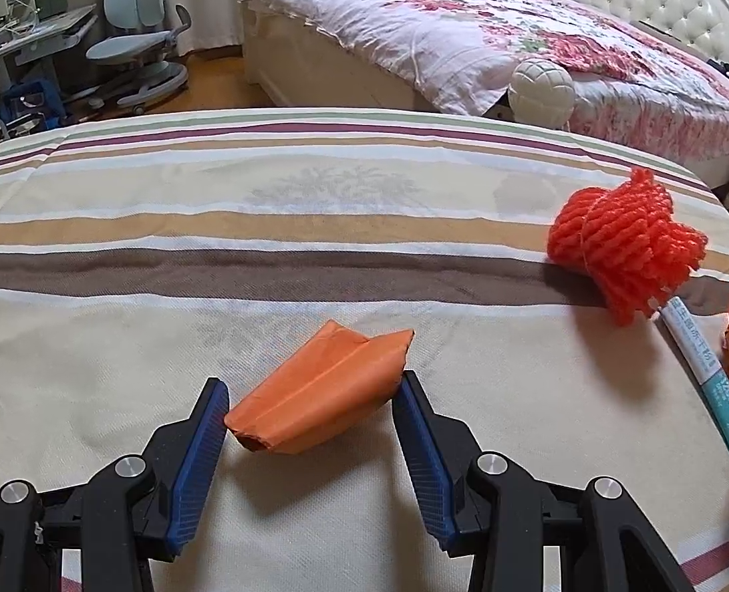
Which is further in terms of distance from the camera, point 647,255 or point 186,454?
point 647,255

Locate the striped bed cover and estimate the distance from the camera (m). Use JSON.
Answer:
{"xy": [103, 304], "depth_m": 0.155}

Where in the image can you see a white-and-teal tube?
[705, 371]

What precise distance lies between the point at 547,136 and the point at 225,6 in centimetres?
260.0

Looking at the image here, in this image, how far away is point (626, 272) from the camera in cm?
14.8

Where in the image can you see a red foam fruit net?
[624,244]

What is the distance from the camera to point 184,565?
3.72 inches

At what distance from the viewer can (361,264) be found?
0.600 ft

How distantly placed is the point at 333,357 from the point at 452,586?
0.082m

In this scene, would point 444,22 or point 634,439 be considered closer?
point 634,439

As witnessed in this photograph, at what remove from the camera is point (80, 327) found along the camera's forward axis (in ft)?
0.479

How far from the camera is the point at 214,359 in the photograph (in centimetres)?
14.5

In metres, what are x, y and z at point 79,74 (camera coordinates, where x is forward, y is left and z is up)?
(1.771, 1.684, 1.362)

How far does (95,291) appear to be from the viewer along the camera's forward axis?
160 millimetres

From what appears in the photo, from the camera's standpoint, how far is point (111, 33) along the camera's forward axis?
1680mm

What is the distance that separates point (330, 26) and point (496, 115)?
0.519 metres

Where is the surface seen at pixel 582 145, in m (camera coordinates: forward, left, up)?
(0.298, -0.190, 0.124)

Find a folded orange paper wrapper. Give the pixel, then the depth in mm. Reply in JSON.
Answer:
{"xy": [318, 397], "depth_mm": 107}

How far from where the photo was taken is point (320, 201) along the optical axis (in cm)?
21.3

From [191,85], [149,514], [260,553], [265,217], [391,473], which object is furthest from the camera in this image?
[191,85]

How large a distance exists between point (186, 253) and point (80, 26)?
2.135 metres
